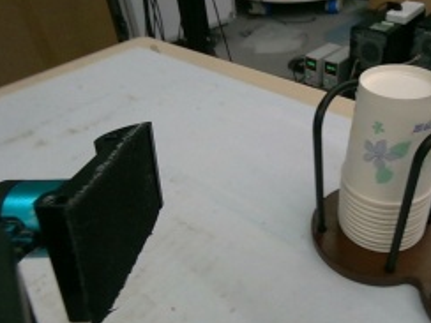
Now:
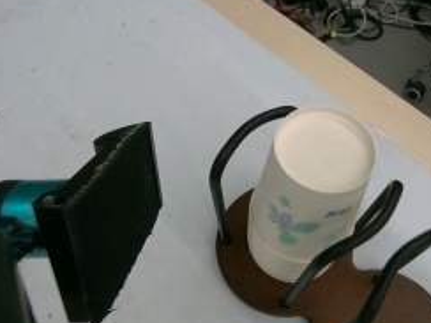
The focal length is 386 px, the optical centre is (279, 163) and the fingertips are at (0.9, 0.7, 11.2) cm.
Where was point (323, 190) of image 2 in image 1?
[410, 98]
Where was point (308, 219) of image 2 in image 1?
[400, 139]
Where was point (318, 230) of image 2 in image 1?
[409, 151]
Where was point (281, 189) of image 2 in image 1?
[373, 116]
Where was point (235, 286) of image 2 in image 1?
[339, 263]
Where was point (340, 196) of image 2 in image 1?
[423, 103]
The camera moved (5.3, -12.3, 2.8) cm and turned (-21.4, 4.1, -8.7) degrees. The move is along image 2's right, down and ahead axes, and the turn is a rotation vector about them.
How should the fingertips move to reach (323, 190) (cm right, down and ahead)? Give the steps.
In image 1: (410, 98)
Lens distortion: small
With the camera's turn undone = (410, 98) rotated by (21.4, -4.1, 8.7) degrees = (416, -42)
Disparity in y = -42 − 190 = -232 px
Pixels from centre = -42 − 163 = -205 px
Depth = (focal length × move down − pixels from centre × move ahead) / disparity = (386 × (-12.3) − (-205) × 2.8) / (-232) = (-4747.8 − (-574)) / (-232) = -4173.8 / (-232) = 18.0 cm
Right of the camera = (x − centre x) × depth / focal length = (323 − 279) × 18.0 / 386 = 2.1 cm
Down from the camera = (y − centre y) × depth / focal length = (190 − 163) × 18.0 / 386 = 1.3 cm
From the fingertips = (right, down, depth) − fingertips = (2.1, 1.3, 18.0) − (0.9, 0.7, 11.2) = (1.2, 0.6, 6.8) cm
If I closed now, would that point be between the fingertips? no
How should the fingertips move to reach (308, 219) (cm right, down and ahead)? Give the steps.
In image 1: (400, 139)
Lens distortion: small
With the camera's turn undone = (400, 139) rotated by (21.4, -4.1, 8.7) degrees = (393, 5)
Disparity in y = 5 − 219 = -214 px
Pixels from centre = 5 − 163 = -158 px
Depth = (focal length × move down − pixels from centre × move ahead) / disparity = (386 × (-12.3) − (-158) × 2.8) / (-214) = (-4747.8 − (-442.4)) / (-214) = -4305.4 / (-214) = 20.1 cm
Right of the camera = (x − centre x) × depth / focal length = (308 − 279) × 20.1 / 386 = 1.5 cm
Down from the camera = (y − centre y) × depth / focal length = (219 − 163) × 20.1 / 386 = 2.9 cm
From the fingertips = (right, down, depth) − fingertips = (1.5, 2.9, 20.1) − (0.9, 0.7, 11.2) = (0.6, 2.2, 8.9) cm
If I closed now, would that point be between the fingertips? no
